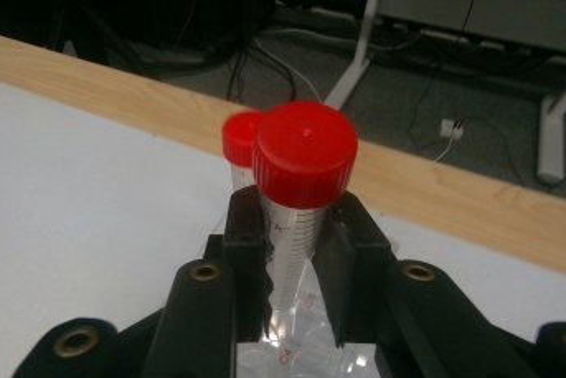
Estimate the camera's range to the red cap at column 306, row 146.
Approx. 0.058 metres
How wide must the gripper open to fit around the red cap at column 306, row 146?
Approx. 0.017 metres
